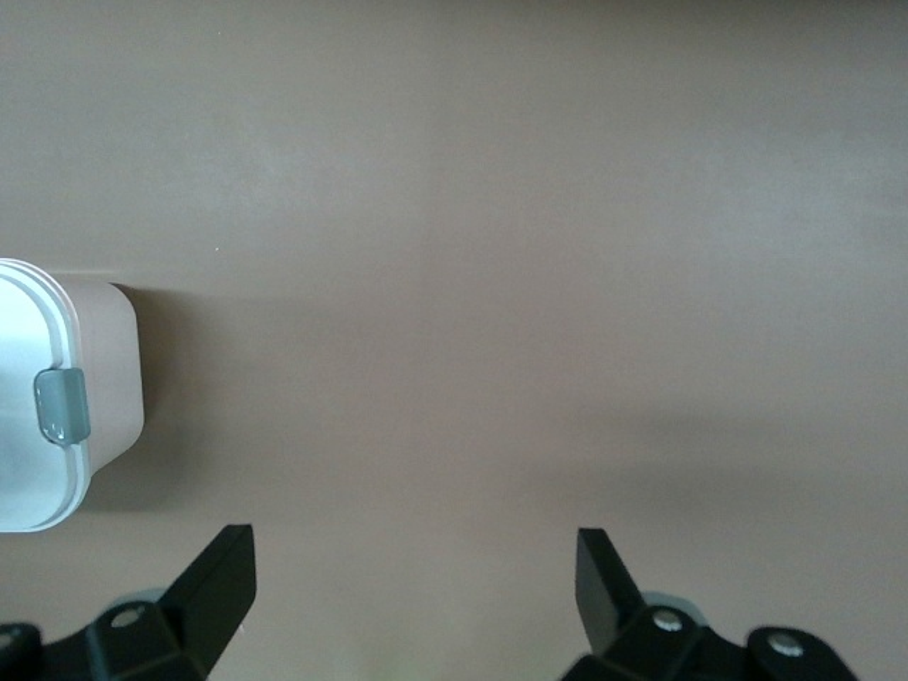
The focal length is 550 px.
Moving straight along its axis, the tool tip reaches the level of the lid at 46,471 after 0.29 meters.
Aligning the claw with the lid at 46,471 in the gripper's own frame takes 0.33 meters to the left and 0.08 meters down.
